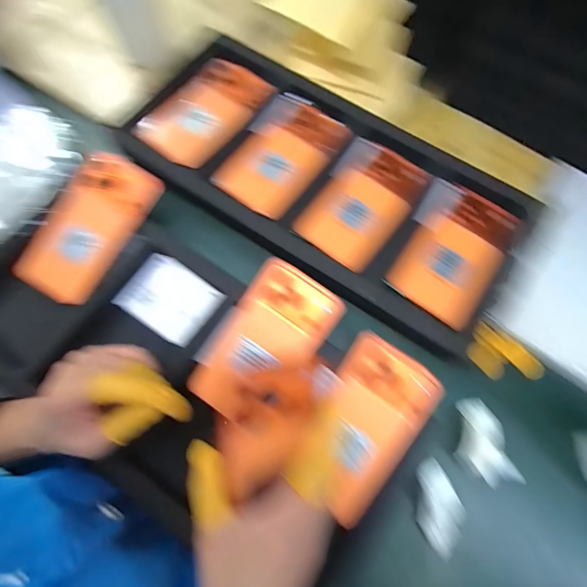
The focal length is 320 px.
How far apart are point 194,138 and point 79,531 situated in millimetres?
412

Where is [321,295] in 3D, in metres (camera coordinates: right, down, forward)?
(0.028, 0.002, 0.328)

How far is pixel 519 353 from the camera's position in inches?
13.93

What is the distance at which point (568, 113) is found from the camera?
36.2 cm

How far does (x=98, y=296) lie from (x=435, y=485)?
16.23 inches

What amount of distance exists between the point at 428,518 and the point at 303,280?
10.31 inches

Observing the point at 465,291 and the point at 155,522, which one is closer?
the point at 155,522

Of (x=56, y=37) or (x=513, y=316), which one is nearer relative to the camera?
(x=513, y=316)

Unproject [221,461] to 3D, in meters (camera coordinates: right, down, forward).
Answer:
(-0.049, 0.116, 0.222)

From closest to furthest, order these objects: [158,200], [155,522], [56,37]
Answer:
1. [155,522]
2. [158,200]
3. [56,37]

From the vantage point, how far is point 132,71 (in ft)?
1.66

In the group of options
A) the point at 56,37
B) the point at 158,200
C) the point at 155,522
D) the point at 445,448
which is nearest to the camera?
the point at 155,522

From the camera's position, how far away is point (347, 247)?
363 mm

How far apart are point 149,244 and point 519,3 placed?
1.643 feet

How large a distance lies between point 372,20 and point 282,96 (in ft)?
0.45

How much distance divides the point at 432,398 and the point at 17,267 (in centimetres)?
46.7

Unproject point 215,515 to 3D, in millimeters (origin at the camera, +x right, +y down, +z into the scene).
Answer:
(-51, 144, 208)

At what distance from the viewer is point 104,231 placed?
0.37 m

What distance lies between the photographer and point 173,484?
30.2cm

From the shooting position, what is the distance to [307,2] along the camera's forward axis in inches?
16.99

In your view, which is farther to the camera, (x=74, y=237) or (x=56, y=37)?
(x=56, y=37)

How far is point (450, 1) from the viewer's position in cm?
37.4

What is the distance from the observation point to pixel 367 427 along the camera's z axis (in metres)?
0.31
